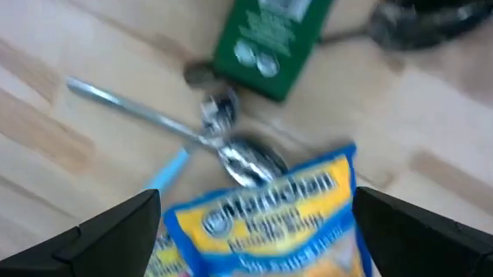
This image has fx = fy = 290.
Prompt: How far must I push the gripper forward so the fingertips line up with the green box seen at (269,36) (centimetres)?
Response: In the gripper's forward direction, the gap from the tips to the green box seen at (269,36) measures 9.7 cm.

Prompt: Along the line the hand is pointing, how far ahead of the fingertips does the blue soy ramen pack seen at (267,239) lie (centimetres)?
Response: The approach-axis offset between the TCP and the blue soy ramen pack seen at (267,239) is 6.8 cm.

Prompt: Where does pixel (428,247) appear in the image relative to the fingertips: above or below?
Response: Pixel (428,247) appears below the fingertips in the image.

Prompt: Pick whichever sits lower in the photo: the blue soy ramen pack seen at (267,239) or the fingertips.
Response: In the photo, the blue soy ramen pack seen at (267,239) appears lower than the fingertips.

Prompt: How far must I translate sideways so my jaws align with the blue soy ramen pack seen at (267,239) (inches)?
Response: The arm's lateral step to align the jaws with the blue soy ramen pack seen at (267,239) is 0.4 in right.

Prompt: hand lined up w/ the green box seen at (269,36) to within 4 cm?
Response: no

